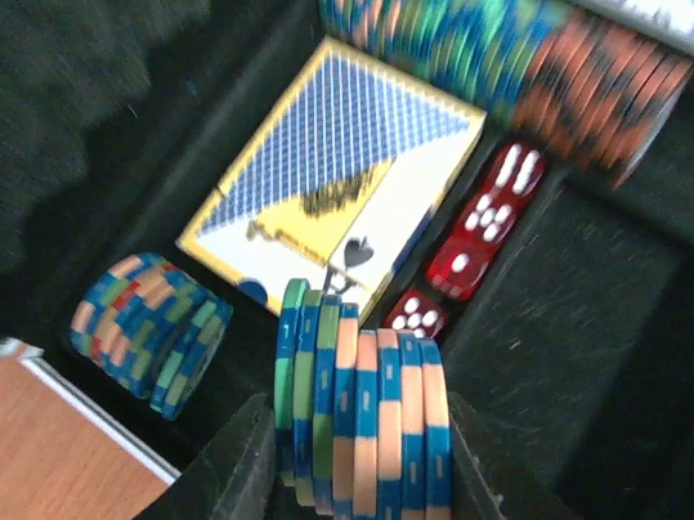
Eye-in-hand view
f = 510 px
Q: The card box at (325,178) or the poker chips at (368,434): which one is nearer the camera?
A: the poker chips
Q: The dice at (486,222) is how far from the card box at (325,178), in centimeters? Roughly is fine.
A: 6cm
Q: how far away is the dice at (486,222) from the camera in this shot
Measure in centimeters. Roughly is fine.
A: 17cm
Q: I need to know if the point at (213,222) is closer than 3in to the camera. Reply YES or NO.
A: NO
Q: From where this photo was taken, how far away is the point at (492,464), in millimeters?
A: 65mm
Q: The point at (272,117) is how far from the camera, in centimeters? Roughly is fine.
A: 18cm
